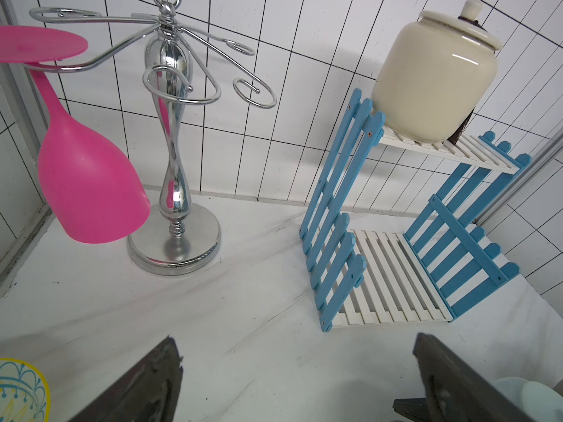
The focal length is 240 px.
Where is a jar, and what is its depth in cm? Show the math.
Pixel: (438, 71)
Edge pixels: (396, 37), (481, 95)
Size in the image = √((481 - 396)² + (95 - 37)²) = 103 px
True size ≈ 11.6 cm
Depth = focal length × true size / size in the image = 240 × 11.6 / 103 = 27.0 cm
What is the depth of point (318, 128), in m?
0.512
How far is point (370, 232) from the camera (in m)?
0.577
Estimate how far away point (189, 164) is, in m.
0.497
